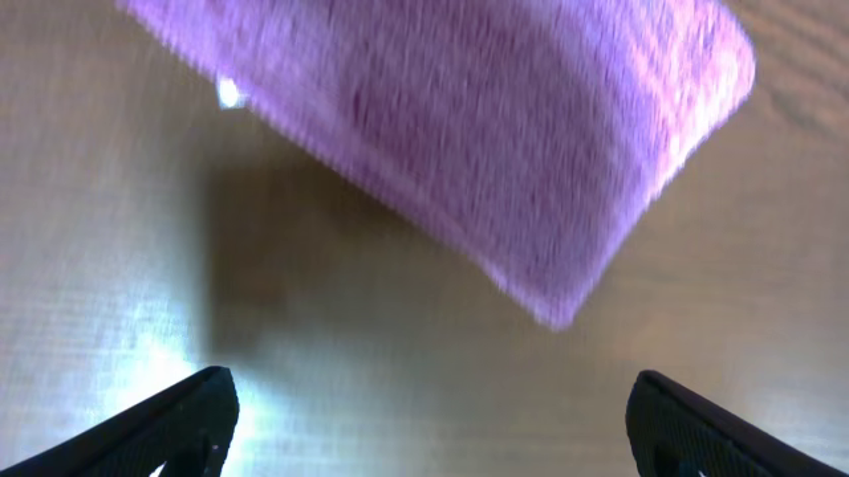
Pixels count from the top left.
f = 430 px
> How far forward of the tool tip is the purple cloth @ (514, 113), along the tool axis?
around 1.7 in
> What would it take, sideways and vertically, for the arm to point at the purple cloth?
right: 0.9 in; up: 2.1 in
